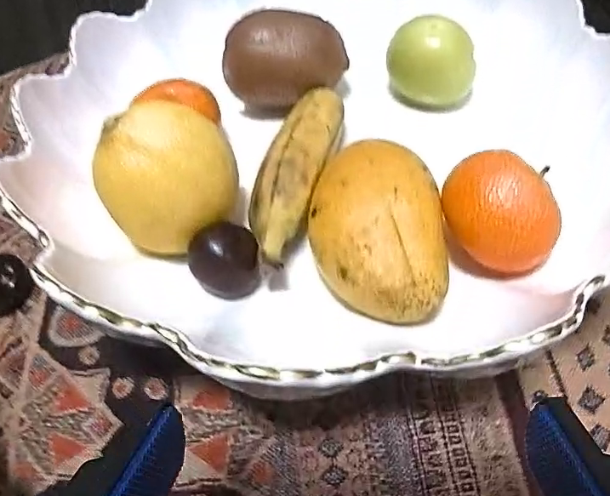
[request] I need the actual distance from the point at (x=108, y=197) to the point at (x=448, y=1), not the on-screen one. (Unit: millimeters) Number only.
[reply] 218
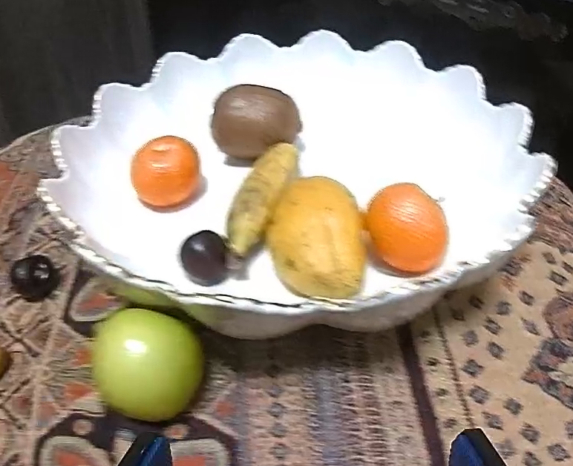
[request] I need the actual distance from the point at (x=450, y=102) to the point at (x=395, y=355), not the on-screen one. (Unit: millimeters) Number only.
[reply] 191
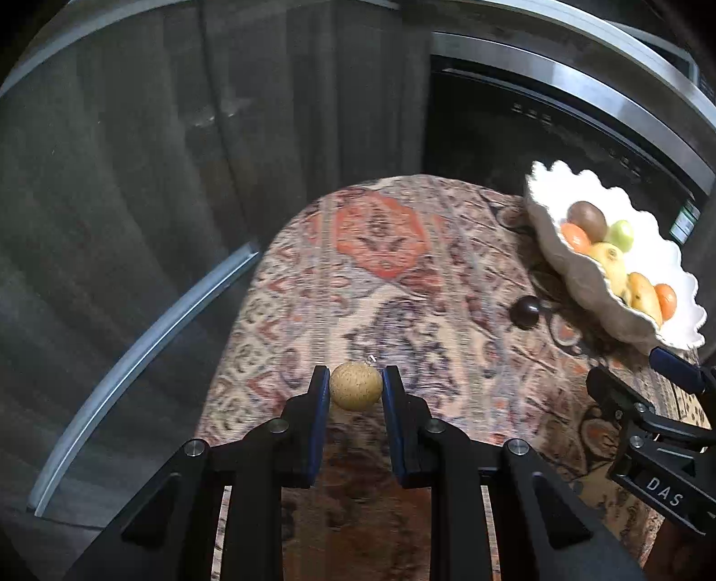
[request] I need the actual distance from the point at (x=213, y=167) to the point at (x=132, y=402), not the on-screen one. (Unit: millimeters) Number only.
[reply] 306
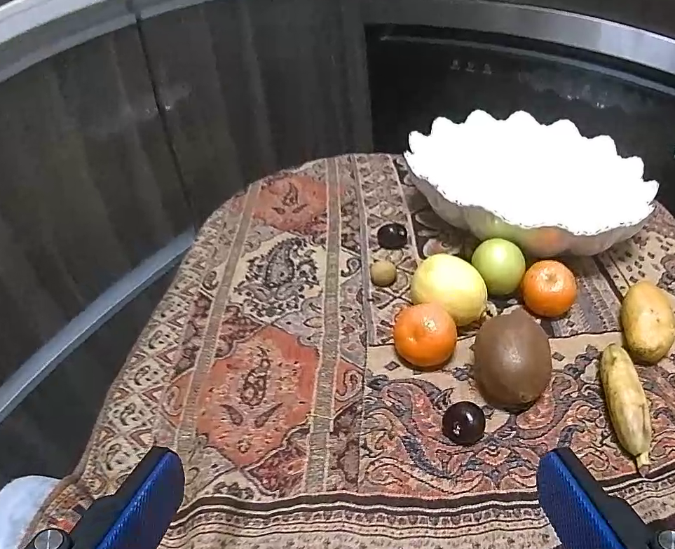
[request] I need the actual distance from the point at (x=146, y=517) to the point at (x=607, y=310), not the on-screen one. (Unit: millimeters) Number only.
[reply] 380
